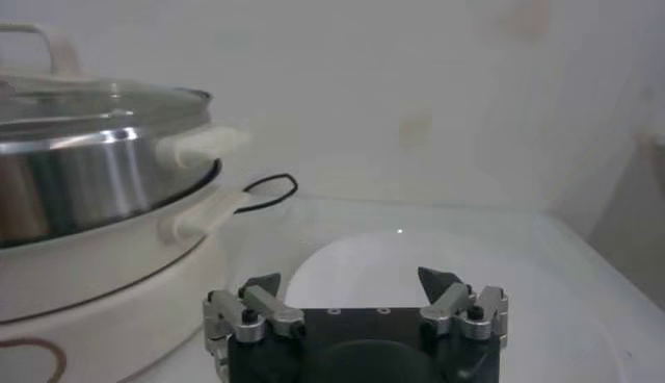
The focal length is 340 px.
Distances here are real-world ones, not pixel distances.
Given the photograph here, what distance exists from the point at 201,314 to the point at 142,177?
0.17 meters

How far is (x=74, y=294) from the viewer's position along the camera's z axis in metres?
0.24

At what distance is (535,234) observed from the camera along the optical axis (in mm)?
548

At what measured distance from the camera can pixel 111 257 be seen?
9.84 inches

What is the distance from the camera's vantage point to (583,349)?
0.32m

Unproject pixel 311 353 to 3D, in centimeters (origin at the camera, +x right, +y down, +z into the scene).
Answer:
(-1.0, 6.1, 13.5)

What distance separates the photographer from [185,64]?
60.5 cm

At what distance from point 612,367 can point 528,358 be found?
6.4cm

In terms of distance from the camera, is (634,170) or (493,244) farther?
(634,170)

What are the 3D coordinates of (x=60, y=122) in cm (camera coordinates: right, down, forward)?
(-17.1, -4.7, 21.1)

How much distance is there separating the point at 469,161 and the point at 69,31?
75.8 centimetres

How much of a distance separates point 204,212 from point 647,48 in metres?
0.68

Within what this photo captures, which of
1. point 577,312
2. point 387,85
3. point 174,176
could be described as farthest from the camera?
point 387,85

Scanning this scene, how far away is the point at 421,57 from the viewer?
0.56 metres

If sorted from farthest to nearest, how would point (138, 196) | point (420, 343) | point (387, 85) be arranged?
1. point (387, 85)
2. point (138, 196)
3. point (420, 343)

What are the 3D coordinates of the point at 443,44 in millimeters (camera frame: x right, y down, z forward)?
(173, -246, 546)

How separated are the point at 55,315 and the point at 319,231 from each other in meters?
0.35

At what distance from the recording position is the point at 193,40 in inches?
23.14

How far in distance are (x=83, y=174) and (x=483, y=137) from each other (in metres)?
0.57

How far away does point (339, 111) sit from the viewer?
60.2cm

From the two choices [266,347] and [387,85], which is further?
[387,85]

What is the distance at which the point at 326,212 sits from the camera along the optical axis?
60.4 cm

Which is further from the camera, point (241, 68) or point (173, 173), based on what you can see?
point (241, 68)
